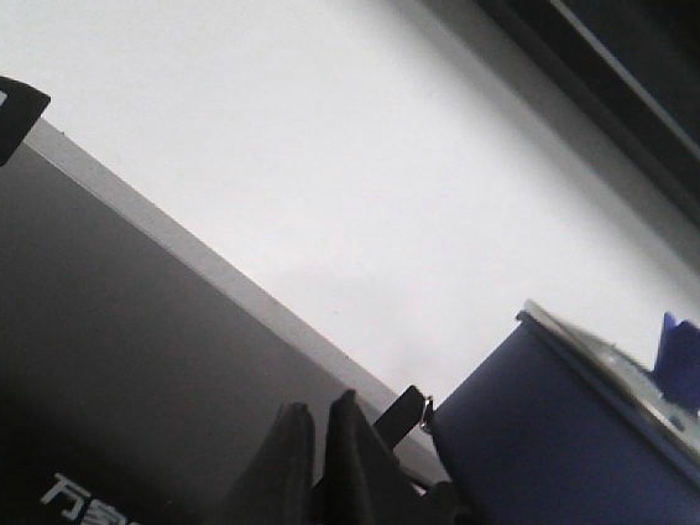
tool tip to the lid (m)	0.266
